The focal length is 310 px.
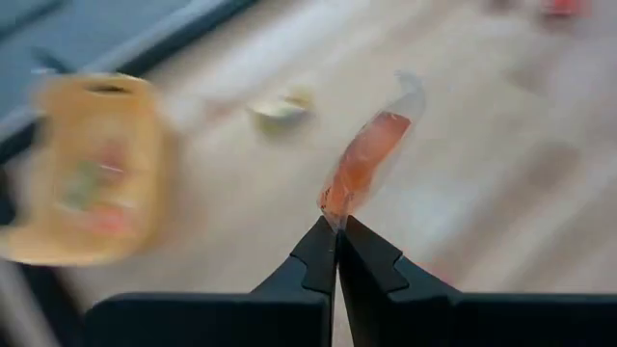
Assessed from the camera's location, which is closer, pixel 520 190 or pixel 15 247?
pixel 15 247

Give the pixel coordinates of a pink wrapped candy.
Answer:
[366, 159]

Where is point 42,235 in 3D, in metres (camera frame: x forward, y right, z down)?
(0.249, -0.216, 0.048)

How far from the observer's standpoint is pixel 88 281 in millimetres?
280

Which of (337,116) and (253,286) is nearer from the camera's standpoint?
(253,286)

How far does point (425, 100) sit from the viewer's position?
32.6cm

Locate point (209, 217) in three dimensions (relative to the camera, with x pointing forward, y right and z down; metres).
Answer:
(0.295, -0.095, 0.039)

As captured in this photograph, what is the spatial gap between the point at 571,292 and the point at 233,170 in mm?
328

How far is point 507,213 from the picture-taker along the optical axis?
0.966ft

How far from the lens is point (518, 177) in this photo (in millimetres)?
304

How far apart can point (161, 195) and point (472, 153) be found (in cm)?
29.7

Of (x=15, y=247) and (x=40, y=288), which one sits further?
(x=40, y=288)

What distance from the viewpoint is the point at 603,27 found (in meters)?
0.35

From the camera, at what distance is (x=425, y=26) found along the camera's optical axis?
35.0cm

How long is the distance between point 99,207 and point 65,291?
0.08 meters

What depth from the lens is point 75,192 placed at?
0.28m

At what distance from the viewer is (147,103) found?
0.880ft

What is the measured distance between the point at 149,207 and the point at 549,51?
1.426 ft
